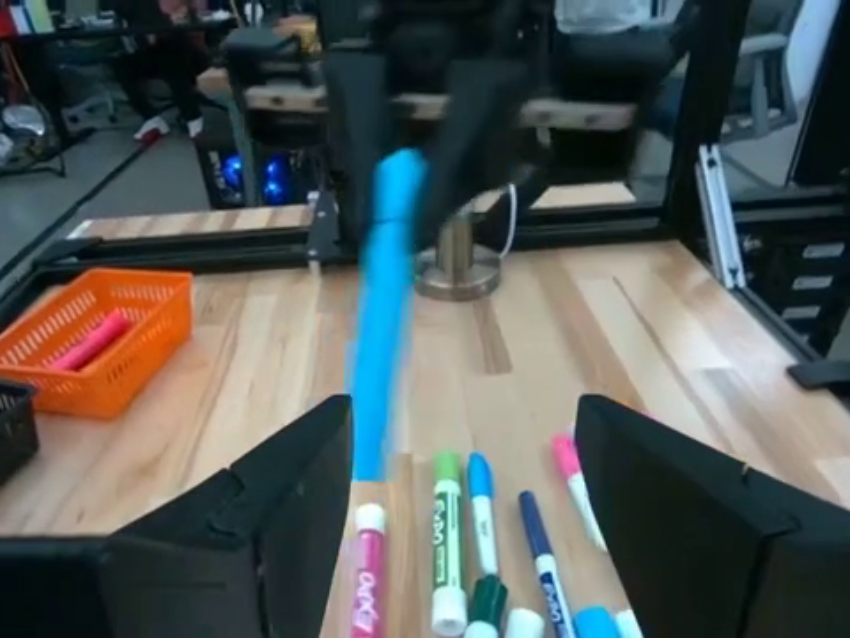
quick check: gripper to the left of the blue marker located at (x=530, y=513)? True or false?
Answer: True.
Looking at this image, which object is farther from the gripper's fingertips: the light green marker located at (x=447, y=601) or the orange bin located at (x=89, y=392)?
Answer: orange bin
Does pushing the gripper 90 mm ahead make its fingertips undershoot the blue marker located at (x=530, y=513)? True or false?
Answer: True.
If the robot picked up the orange bin located at (x=89, y=392), which way would it have to carry it in the image to reach the blue marker located at (x=530, y=513), down or up?
Answer: down
